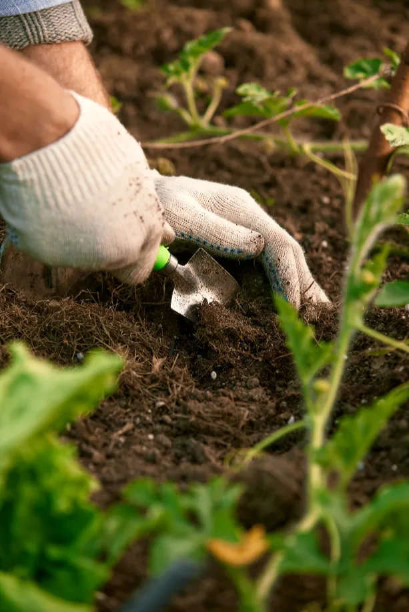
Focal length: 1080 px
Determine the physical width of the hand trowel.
5.3 cm.
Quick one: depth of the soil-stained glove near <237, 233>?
87.9 cm.
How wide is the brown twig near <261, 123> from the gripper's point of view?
0.5 cm.
